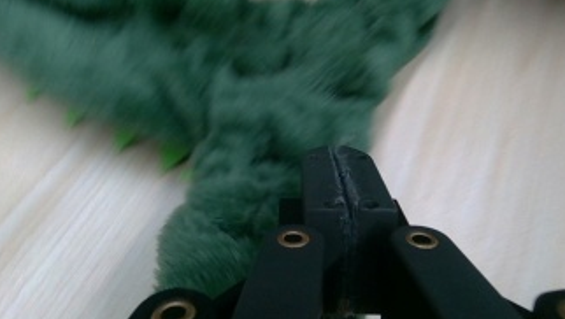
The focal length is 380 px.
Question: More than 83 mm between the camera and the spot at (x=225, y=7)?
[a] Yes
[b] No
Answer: [a]

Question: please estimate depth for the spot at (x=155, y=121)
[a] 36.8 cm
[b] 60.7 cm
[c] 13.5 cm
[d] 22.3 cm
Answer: [c]

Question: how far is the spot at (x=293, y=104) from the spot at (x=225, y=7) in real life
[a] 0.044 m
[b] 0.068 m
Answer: [a]

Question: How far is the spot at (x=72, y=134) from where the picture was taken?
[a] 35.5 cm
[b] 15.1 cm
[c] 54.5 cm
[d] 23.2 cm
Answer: [b]

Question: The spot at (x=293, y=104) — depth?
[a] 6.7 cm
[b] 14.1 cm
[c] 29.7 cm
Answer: [b]

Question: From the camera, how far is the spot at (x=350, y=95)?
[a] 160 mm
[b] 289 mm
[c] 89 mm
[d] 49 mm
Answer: [a]

